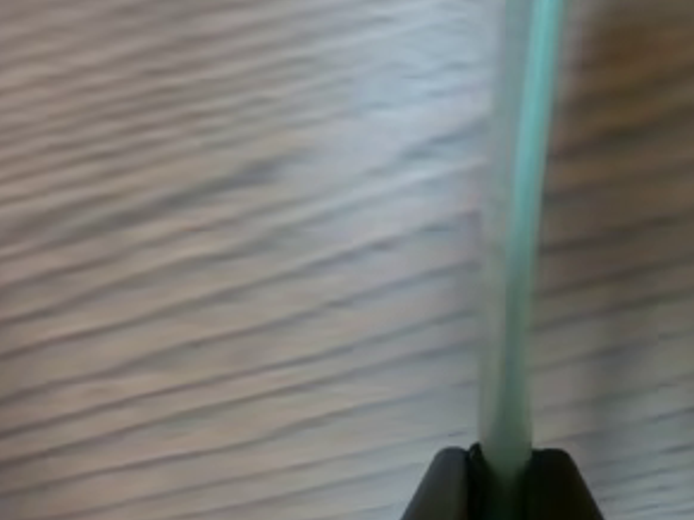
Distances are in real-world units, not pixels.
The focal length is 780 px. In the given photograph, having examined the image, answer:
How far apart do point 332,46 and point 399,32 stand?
0.016 metres

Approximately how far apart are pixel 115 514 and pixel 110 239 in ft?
0.273

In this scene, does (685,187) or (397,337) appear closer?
(685,187)

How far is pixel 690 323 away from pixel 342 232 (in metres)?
0.087

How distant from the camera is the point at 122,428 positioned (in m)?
0.229

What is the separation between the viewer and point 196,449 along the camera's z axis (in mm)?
225

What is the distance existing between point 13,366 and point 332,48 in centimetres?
12.6

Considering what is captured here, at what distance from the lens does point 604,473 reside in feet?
0.642

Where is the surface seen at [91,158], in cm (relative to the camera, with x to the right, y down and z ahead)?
(-6.1, -2.5, 20.2)

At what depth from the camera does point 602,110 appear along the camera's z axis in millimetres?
164

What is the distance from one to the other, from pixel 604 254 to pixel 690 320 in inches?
1.06

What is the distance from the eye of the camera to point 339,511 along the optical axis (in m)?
0.221

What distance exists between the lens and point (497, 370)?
7.61 inches

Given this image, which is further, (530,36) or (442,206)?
(442,206)

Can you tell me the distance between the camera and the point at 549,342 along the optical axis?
187mm

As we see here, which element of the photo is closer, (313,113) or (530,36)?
(530,36)

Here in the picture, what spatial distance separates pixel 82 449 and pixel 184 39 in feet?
0.391

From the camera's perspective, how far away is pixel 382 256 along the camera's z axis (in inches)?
7.52

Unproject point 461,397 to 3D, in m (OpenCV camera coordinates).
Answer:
(0.030, 0.035, 0.199)

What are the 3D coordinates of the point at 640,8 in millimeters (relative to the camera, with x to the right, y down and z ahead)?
(62, -54, 154)

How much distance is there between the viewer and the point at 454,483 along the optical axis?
82mm
